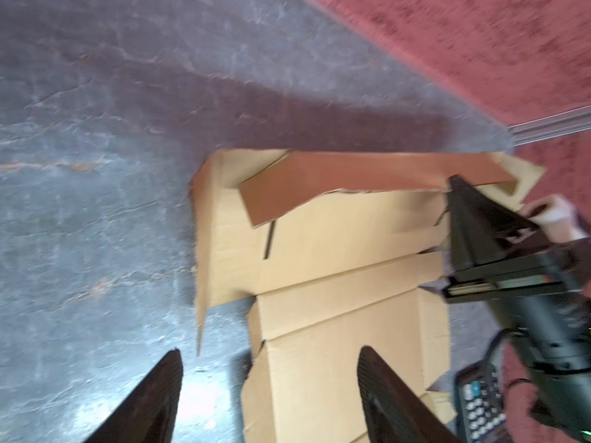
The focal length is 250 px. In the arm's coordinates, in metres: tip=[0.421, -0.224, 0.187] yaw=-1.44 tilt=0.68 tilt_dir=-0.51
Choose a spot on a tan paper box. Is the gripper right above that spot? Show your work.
Tan paper box: pixel (340, 246)
Going straight down, the gripper lands at: (196, 283)
Error right in the picture ≈ 0.158 m
Error up in the picture ≈ 0.032 m
Picture right, in the arm's axes = (cos(yaw), sin(yaw)) = (cos(-1.44), sin(-1.44)) = (0.130, -0.991)
Picture up, in the arm's axes = (-sin(yaw), cos(yaw)) = (0.991, 0.130)
Move = error right * picture right + error up * picture up = 0.158 * (0.130, -0.991) + 0.032 * (0.991, 0.130) = (0.052, -0.152) m
Goal = tip + move = (0.421, -0.224) + (0.052, -0.152) = (0.473, -0.376) m
Length of the move = sqrt(0.052^2 + (-0.152)^2) = 0.161 m
Lined up (within 0.02 m)? 0.161 >= 0.02, so no
